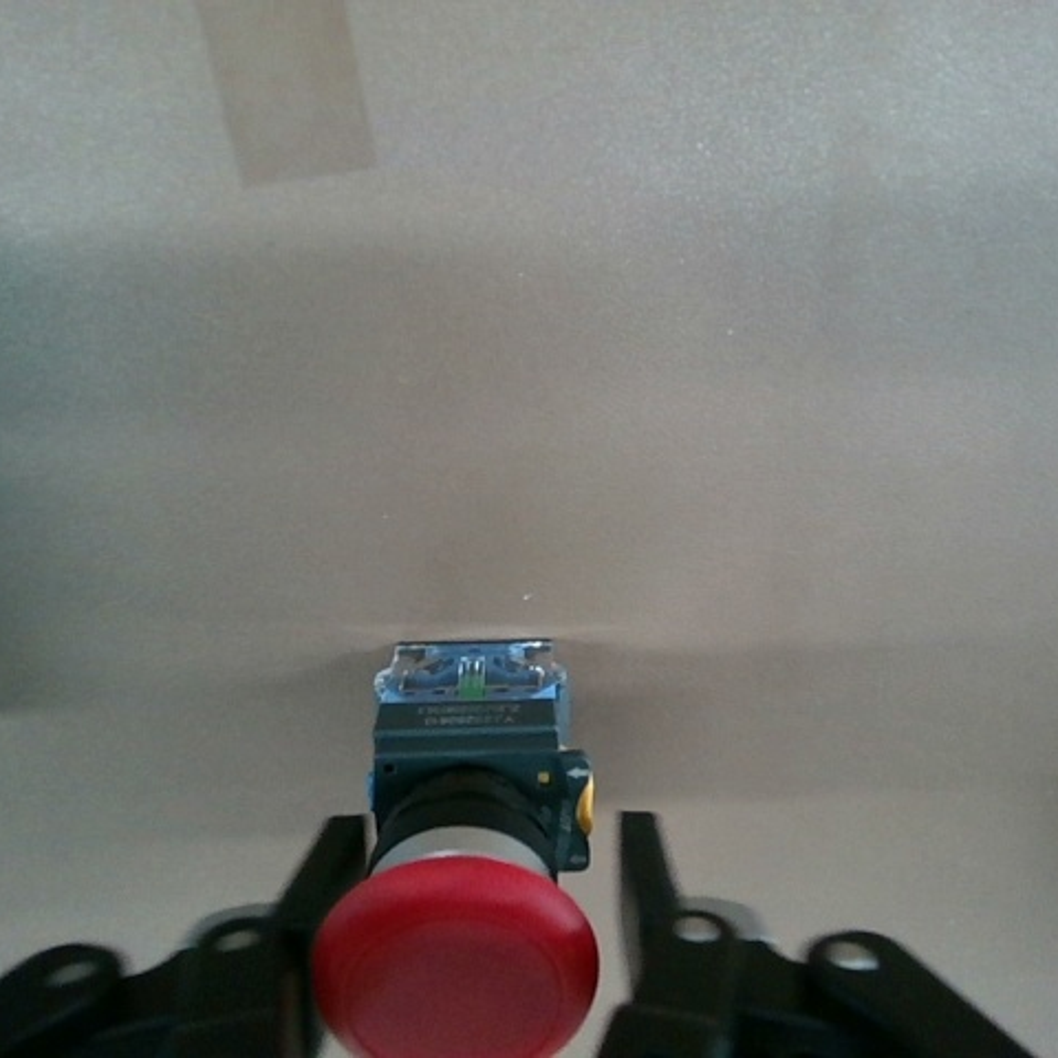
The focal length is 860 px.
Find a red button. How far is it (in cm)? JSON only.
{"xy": [448, 957], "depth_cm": 11.7}
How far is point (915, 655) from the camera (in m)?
0.19
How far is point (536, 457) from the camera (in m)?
0.17
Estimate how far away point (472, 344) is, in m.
0.16
